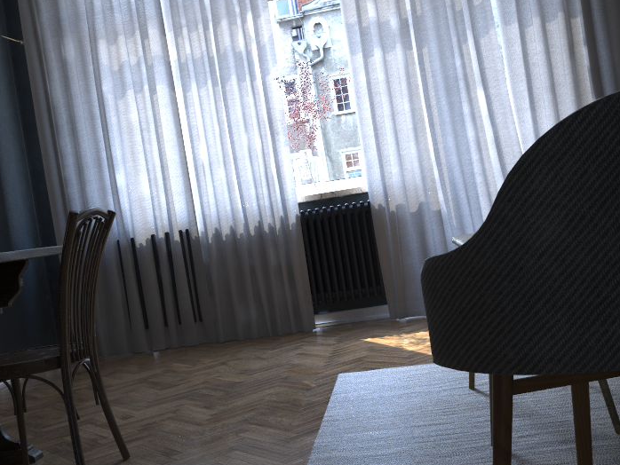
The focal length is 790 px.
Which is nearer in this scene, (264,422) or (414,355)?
(264,422)

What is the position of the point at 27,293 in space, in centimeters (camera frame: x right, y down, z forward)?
(-181, 39, 494)

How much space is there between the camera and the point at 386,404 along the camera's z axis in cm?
276

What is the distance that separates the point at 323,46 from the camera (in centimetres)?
519

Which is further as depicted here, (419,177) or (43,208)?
(43,208)

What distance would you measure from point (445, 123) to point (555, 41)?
2.48 ft

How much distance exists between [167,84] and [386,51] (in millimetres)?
1372

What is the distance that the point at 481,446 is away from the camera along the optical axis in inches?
84.6

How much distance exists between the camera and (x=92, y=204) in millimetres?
5027

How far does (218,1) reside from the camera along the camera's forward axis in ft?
15.9

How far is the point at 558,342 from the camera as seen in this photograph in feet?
4.45

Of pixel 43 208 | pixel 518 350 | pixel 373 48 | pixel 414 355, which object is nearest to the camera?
pixel 518 350

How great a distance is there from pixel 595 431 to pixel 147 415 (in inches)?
67.9

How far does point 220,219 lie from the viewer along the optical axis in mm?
4863

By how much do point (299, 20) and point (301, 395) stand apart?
9.59 ft

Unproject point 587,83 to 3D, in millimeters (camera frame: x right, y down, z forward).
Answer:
(1568, -842, 4606)

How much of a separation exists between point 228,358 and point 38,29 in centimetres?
249

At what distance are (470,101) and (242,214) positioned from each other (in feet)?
4.95

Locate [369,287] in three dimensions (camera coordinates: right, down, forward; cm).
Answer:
(37, 34, 489)

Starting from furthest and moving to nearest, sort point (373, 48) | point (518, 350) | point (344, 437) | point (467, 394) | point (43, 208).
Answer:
point (43, 208) → point (373, 48) → point (467, 394) → point (344, 437) → point (518, 350)

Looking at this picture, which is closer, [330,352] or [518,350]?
[518,350]

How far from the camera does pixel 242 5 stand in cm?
480

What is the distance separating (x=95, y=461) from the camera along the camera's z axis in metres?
2.53
